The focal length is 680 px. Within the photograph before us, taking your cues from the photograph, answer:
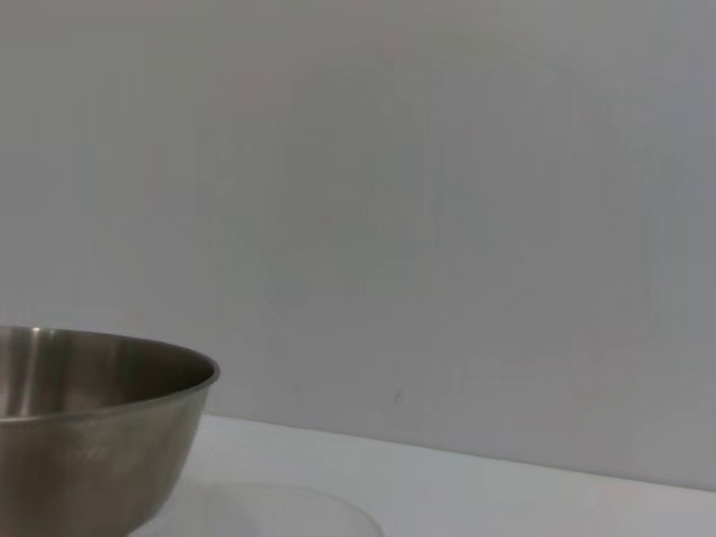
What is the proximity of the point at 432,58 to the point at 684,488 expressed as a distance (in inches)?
14.42

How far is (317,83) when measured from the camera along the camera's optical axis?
0.528 meters

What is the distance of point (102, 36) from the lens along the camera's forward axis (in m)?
0.562

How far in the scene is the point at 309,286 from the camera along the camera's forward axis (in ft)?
1.785

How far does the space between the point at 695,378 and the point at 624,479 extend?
0.091 meters

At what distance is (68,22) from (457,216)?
1.181 ft

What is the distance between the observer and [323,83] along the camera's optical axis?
52.6 cm

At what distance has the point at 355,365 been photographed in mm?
543

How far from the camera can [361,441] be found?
21.23 inches

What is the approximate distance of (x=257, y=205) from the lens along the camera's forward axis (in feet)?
1.793

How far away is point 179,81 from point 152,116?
3.7cm

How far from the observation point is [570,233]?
0.500 m

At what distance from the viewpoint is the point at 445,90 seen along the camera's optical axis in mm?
509

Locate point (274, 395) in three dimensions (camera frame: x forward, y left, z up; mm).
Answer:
(560, 75, -104)

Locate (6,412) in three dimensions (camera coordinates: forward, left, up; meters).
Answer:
(0.389, 0.204, -0.081)

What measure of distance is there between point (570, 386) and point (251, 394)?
10.02 inches

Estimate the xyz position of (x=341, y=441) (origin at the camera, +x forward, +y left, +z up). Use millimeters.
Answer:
(535, 19, -135)

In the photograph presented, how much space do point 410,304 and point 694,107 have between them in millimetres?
245
